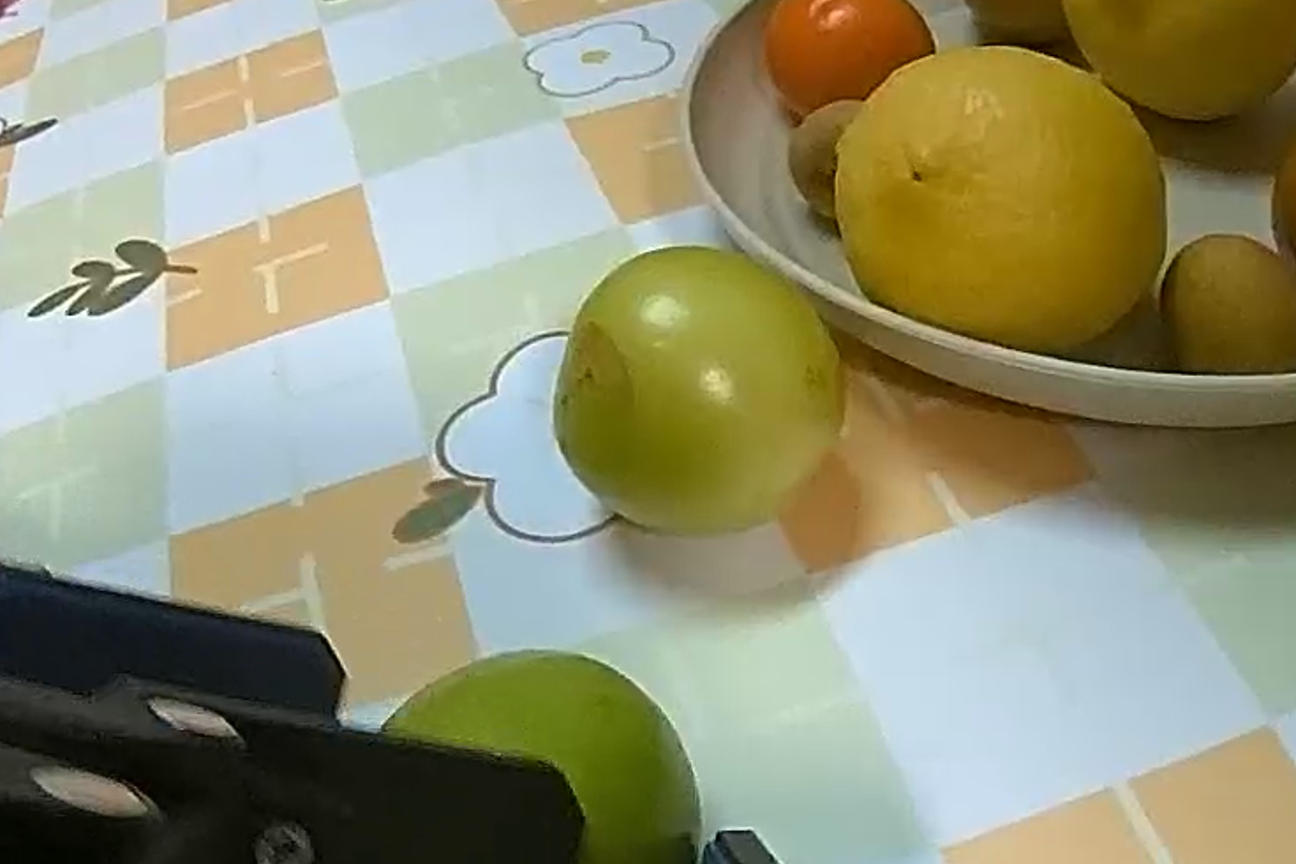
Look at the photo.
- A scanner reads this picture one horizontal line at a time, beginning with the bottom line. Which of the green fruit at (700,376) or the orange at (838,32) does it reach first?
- The green fruit.
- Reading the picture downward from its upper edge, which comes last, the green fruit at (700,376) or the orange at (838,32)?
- The green fruit.
